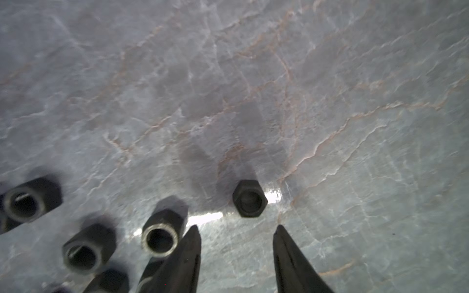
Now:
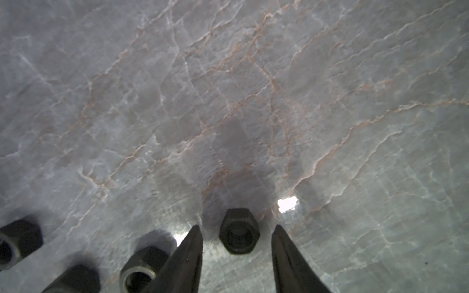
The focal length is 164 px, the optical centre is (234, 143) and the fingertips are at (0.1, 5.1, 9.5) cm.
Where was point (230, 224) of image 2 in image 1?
[244, 191]
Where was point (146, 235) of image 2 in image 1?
[164, 199]
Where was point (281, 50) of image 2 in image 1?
[298, 45]
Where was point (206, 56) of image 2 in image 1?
[234, 42]
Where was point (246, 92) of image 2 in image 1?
[265, 78]
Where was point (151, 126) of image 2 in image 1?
[177, 100]
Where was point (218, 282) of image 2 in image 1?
[225, 244]
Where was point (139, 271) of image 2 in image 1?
[160, 228]
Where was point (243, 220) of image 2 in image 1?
[255, 188]
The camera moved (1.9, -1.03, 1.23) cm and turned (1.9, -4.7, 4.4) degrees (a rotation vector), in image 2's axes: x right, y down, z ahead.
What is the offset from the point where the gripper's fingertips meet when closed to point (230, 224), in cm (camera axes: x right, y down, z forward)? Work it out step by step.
Match in image 1: (244, 191)
Lens distortion: small
With the camera's turn undone = (244, 191) rotated by (-1.9, 4.7, -4.4) degrees = (262, 196)
Parallax in x = 262 - 230 = 32 px
Pixels from centre = 262 - 234 = 28 px
Depth = (focal length · move right - pixels from centre · move ahead) / parallax = (164 · 1.9 - 28 · 1.23) / 32 = (311.6 - 34.44) / 32 = 277.16 / 32 = 8.7 cm
Right of the camera ≈ -0.2 cm
Down from the camera ≈ 4.0 cm
Offset = (right, down, depth) - fingertips = (-0.2, 4.0, 8.7) - (0.1, 5.1, 9.5) = (-0.3, -1.1, -0.8) cm
Between the fingers? maybe
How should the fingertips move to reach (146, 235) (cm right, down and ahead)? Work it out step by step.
Match in image 1: (164, 199)
Lens distortion: small
With the camera's turn undone = (164, 199) rotated by (-1.9, 4.7, -4.4) degrees = (183, 208)
Parallax in x = 183 - 146 = 37 px
Pixels from centre = 183 - 234 = -51 px
Depth = (focal length · move right - pixels from centre · move ahead) / parallax = (164 · 1.9 - (-51) · 1.23) / 37 = (311.6 - (-62.73)) / 37 = 374.33 / 37 = 10.1 cm
Right of the camera ≈ -5.4 cm
Down from the camera ≈ 5.3 cm
Offset = (right, down, depth) - fingertips = (-5.4, 5.3, 10.1) - (0.1, 5.1, 9.5) = (-5.5, 0.2, 0.6) cm
Between the fingers? no
